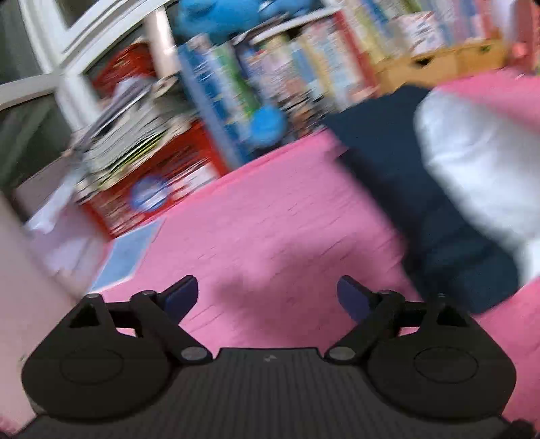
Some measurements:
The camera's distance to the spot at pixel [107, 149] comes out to 15.5 inches.
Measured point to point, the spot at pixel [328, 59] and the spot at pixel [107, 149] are 18.6 inches apart.
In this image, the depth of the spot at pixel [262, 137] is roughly 17.5 inches.
